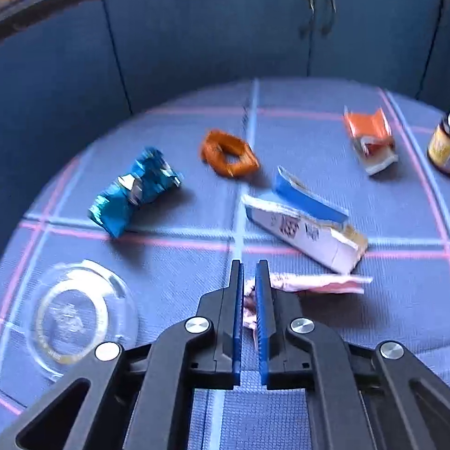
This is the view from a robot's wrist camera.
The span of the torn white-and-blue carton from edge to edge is 4 centimeters.
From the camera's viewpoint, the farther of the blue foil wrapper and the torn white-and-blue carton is the blue foil wrapper.
